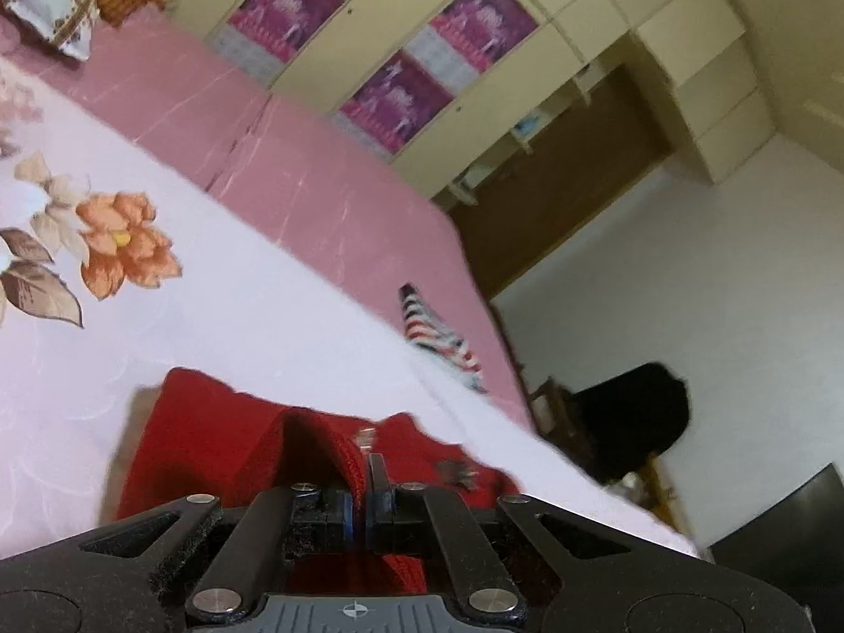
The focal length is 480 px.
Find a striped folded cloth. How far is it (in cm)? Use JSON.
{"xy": [438, 335], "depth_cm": 111.7}
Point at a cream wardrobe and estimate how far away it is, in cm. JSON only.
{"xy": [509, 73], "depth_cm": 211.4}
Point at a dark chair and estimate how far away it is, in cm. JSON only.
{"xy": [633, 420], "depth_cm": 225.5}
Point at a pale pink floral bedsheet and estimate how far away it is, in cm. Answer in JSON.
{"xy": [41, 307], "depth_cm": 17.3}
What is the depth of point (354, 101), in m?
2.236
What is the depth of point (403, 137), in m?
2.387
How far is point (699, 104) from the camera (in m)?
2.140
